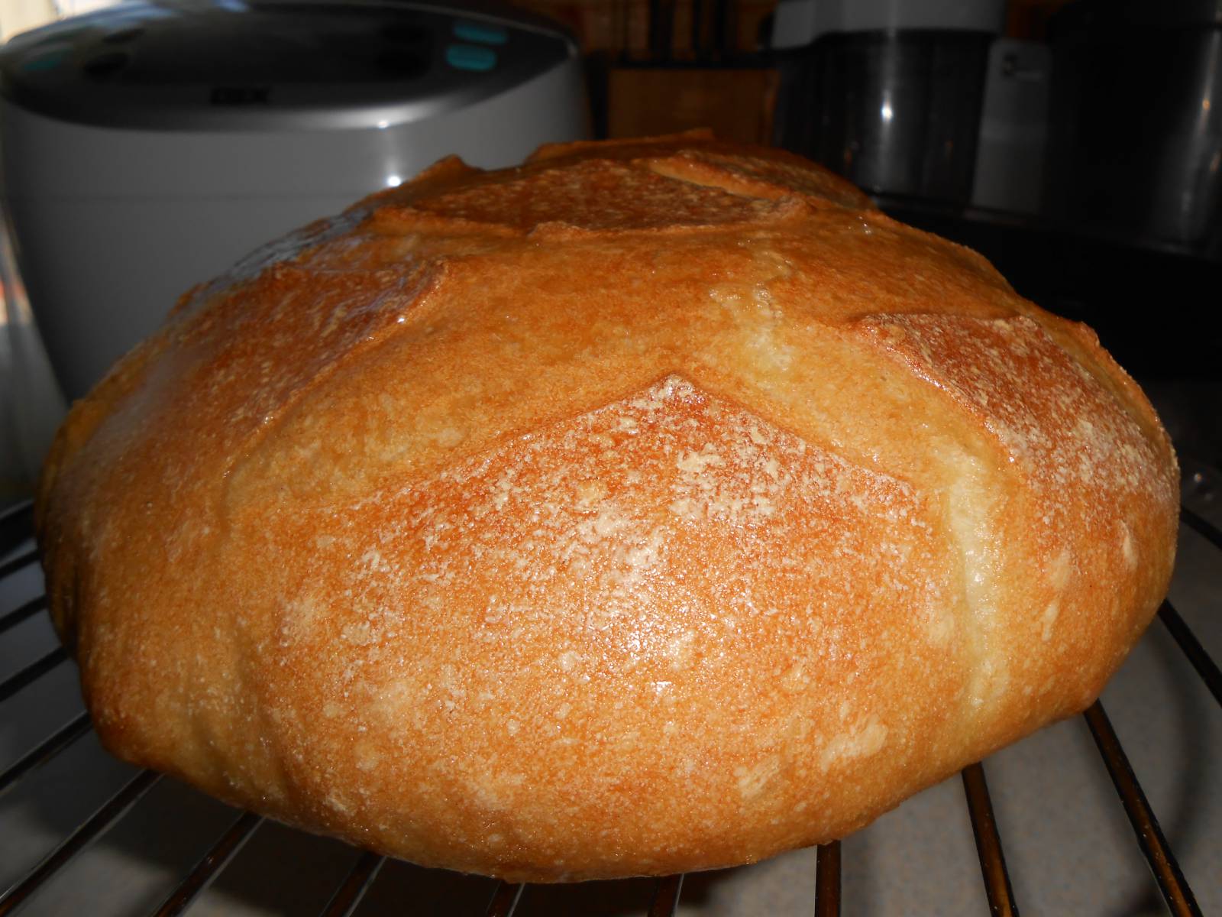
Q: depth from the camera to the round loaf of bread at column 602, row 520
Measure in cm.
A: 23.4cm.
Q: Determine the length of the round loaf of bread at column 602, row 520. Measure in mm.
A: 220mm.
